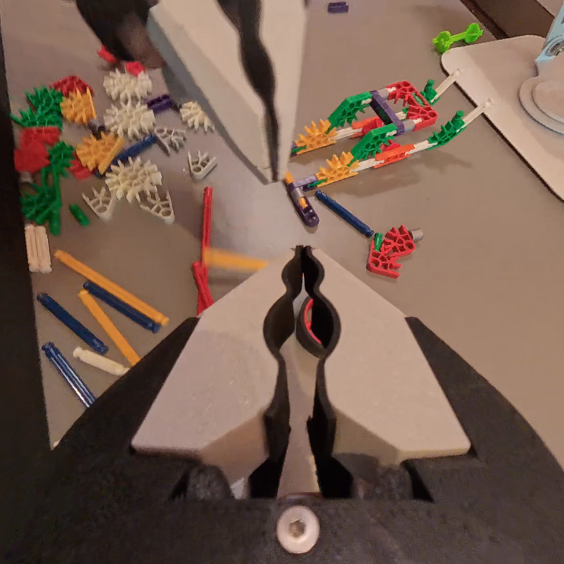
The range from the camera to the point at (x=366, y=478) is 7.1 cm.
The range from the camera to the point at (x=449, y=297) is 24.7 cm.
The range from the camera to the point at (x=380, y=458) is 6.5 cm.
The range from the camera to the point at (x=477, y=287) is 25.2 cm.
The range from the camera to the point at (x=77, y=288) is 23.3 cm.
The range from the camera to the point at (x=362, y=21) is 39.4 cm.
